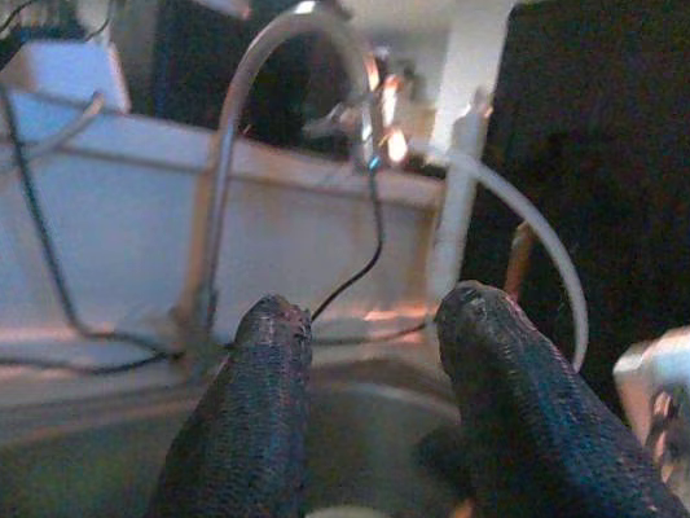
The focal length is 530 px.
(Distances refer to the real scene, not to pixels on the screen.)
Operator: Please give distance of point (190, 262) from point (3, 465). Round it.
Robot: 24 cm
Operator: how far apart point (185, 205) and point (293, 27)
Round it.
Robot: 20 cm
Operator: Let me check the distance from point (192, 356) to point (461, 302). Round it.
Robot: 44 cm
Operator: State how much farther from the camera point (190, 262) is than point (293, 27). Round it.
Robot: 11 cm
